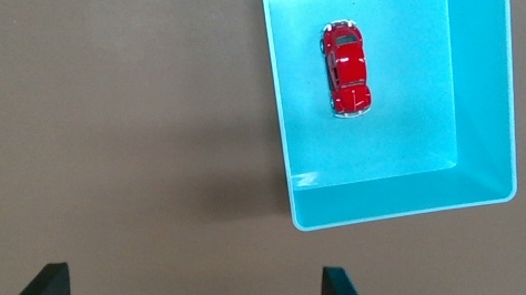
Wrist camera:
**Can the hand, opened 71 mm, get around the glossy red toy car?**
yep

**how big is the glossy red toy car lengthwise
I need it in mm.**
about 112 mm

